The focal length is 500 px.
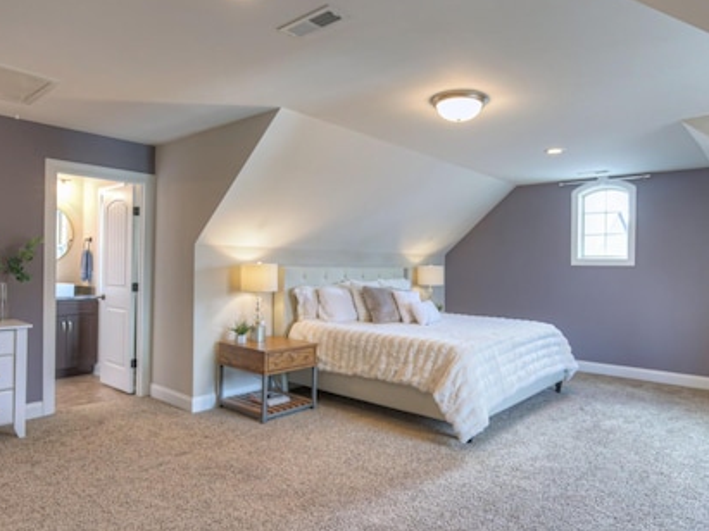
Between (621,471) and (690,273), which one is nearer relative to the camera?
(621,471)

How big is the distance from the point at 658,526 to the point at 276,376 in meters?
3.38

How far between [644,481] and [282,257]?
11.8ft

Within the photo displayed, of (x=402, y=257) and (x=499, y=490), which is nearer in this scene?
(x=499, y=490)

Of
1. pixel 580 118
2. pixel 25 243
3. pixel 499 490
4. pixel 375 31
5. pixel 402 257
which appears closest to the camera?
pixel 375 31

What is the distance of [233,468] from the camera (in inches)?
124

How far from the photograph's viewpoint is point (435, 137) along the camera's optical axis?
4.21 m

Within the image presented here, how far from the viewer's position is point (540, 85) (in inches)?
115

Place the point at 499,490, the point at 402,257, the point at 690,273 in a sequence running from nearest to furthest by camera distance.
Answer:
the point at 499,490
the point at 690,273
the point at 402,257

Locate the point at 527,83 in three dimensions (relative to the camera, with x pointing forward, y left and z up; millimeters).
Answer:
(2901, -1037, 1087)

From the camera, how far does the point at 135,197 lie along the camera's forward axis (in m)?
4.85

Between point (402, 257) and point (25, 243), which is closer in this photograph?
point (25, 243)

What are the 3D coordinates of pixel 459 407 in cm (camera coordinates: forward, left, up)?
(342, -74, -99)

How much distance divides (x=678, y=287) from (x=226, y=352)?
4643mm

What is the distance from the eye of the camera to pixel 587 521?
2418 mm

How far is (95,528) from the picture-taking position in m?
2.46

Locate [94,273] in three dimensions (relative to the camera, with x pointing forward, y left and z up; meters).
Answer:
(6.00, 2.98, -0.09)

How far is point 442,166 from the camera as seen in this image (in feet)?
16.9

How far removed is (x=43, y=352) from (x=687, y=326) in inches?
239

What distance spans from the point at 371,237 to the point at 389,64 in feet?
10.4

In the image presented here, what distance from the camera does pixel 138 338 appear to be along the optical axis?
15.9ft

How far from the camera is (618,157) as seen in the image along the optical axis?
4640mm

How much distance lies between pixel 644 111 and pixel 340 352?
118 inches
